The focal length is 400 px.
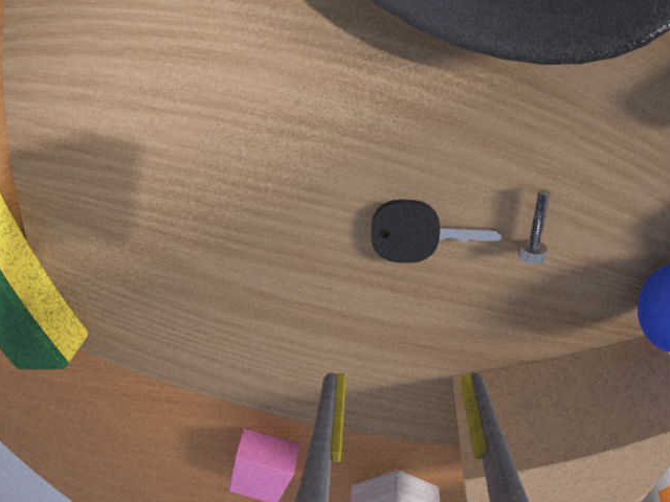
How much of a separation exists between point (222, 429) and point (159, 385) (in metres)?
0.06

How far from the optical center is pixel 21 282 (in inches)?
7.11

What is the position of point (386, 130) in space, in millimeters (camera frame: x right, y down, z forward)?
(18, -43, 135)

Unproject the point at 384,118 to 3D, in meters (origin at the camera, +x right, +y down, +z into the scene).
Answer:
(0.017, -0.046, 0.133)

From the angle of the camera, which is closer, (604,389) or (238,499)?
(604,389)

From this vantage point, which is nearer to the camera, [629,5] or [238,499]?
[629,5]

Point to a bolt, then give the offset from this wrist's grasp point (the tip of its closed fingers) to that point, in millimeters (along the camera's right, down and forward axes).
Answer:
[533, 245], offset (61, -36, 45)

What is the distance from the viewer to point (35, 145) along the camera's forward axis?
0.15m

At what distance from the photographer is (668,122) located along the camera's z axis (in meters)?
0.11

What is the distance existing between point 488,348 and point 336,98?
14.1 cm

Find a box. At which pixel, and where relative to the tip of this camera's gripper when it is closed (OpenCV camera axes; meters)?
(586, 424), offset (0.099, 0.049, 0.050)

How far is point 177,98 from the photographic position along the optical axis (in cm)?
13.7

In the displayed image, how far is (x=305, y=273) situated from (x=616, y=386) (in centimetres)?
16.5

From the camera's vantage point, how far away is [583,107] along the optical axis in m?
0.12

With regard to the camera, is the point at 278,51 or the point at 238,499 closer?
the point at 278,51

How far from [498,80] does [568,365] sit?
0.494 ft

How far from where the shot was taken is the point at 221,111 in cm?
13.8

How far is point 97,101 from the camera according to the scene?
14.0 centimetres

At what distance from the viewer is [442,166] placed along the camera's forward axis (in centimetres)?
14.0
